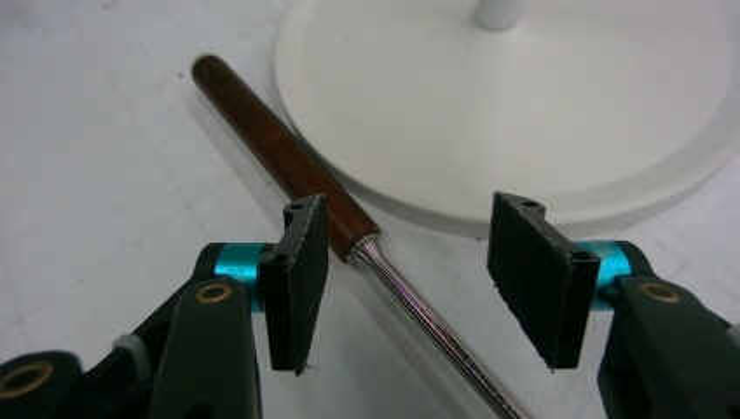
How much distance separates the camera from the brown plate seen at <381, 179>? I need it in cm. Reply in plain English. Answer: I don't see any brown plate in this image.
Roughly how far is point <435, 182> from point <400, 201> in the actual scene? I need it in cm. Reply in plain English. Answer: About 1.4 cm, straight-line.
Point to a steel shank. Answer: <419, 306>
